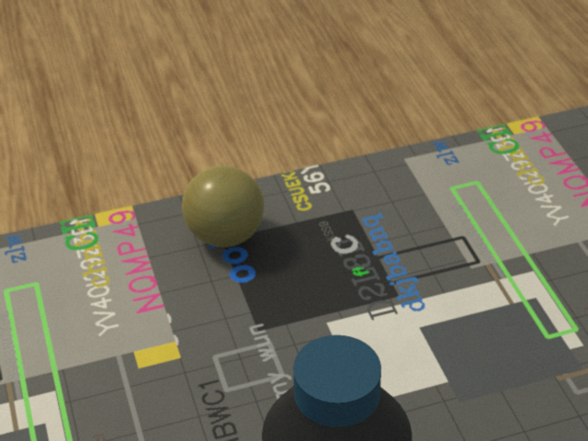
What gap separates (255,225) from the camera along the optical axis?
59.6cm

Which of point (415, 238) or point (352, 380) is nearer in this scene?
point (352, 380)

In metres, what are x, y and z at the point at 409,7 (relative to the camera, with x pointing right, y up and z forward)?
(0.214, 0.395, 2.145)

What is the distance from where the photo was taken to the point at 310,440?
15.57 inches

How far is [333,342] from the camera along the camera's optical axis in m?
0.401

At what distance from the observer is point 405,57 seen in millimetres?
2026

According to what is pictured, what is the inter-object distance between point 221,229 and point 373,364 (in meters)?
0.208

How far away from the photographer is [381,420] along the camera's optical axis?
0.400m

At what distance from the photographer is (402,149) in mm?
669

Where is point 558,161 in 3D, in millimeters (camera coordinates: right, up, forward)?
(151, 34, 659)

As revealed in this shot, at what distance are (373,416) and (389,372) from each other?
0.150 metres

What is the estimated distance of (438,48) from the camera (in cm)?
204.5

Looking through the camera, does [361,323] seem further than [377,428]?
Yes

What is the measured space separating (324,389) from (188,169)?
4.736 feet

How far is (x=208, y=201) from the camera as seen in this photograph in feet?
1.914

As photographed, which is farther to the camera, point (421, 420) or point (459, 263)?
point (459, 263)

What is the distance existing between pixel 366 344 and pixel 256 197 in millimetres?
206

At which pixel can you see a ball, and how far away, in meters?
[222, 206], 0.582 meters
